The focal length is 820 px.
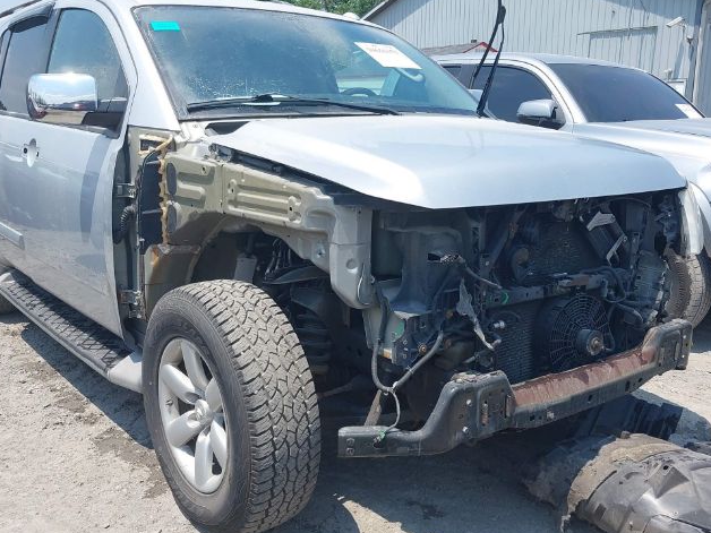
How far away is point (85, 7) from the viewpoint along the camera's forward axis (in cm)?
411

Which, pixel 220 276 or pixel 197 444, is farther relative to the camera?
pixel 220 276

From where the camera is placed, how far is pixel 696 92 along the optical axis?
15.1m

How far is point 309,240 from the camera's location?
2742mm

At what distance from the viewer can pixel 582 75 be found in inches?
256

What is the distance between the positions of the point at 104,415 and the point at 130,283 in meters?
0.98

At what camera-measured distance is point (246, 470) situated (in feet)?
8.95

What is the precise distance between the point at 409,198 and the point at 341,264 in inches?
12.4

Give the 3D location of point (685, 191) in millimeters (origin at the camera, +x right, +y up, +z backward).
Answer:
(1390, 314, -3476)

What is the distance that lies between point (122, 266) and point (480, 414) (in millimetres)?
1815

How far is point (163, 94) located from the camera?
341 cm

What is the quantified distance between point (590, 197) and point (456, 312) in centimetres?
66

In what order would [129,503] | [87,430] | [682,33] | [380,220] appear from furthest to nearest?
1. [682,33]
2. [87,430]
3. [129,503]
4. [380,220]

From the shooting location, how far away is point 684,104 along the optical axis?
696 centimetres

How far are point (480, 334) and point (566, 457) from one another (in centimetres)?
81

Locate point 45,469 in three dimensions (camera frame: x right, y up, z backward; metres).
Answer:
(-1.39, -0.91, -3.64)

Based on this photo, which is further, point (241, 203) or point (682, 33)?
point (682, 33)

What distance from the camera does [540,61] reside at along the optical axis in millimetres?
6500

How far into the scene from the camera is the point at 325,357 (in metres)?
3.23

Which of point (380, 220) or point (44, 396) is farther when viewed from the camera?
point (44, 396)

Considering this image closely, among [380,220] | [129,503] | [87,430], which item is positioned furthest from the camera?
[87,430]

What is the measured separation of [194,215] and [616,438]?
6.21 feet

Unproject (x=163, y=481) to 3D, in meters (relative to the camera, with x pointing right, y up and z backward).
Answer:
(-0.83, -0.93, -3.52)
